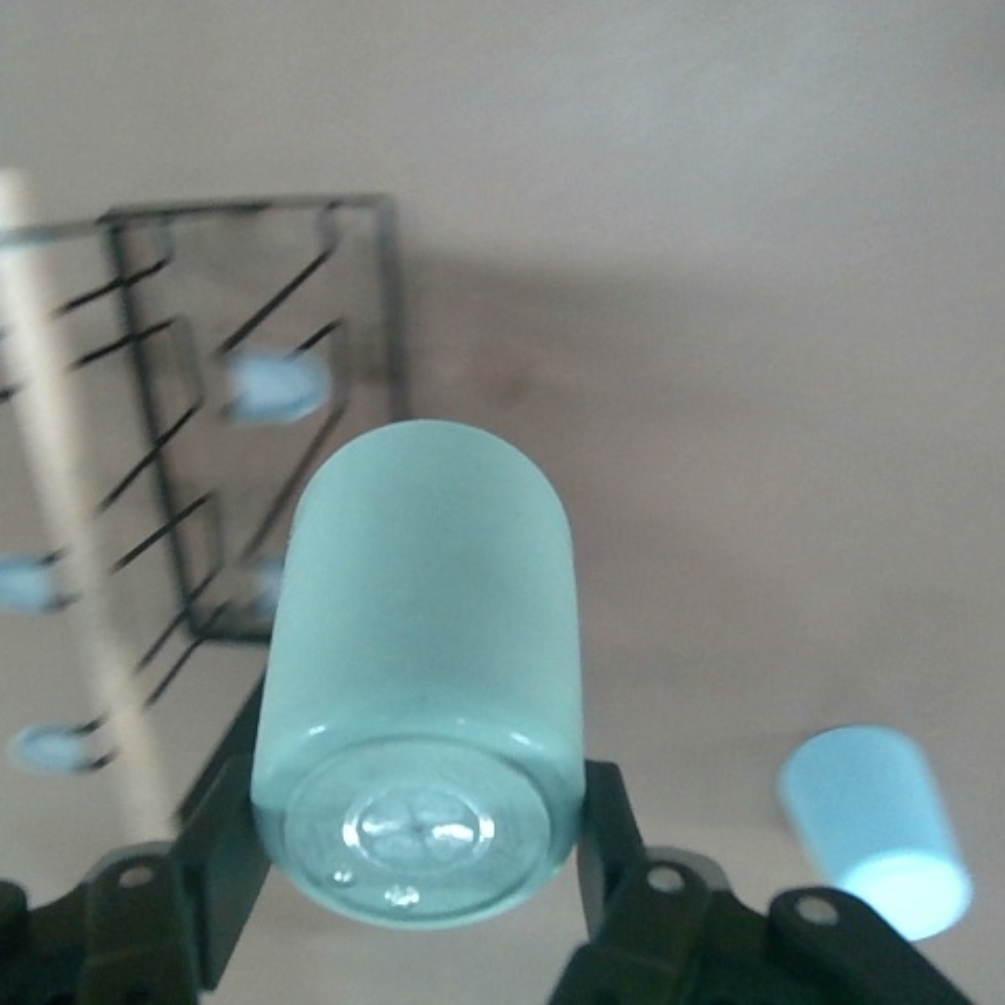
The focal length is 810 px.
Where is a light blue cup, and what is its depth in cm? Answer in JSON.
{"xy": [876, 830], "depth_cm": 37.9}
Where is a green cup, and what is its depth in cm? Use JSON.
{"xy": [419, 629], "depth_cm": 14.3}
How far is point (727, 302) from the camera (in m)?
0.358
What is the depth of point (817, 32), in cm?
31.4
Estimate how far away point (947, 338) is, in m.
0.353
